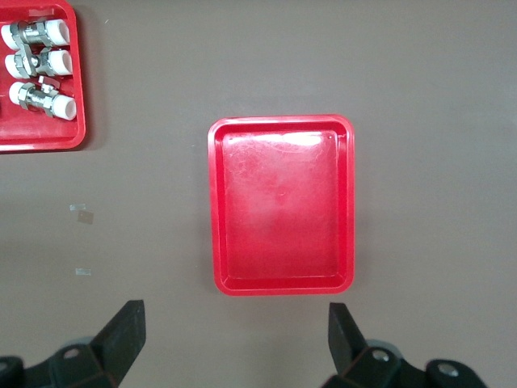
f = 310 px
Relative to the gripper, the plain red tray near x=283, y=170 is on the right.
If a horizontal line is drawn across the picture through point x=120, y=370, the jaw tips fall above it.
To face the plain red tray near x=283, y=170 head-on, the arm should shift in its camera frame up.
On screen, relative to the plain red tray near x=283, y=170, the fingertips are lower.
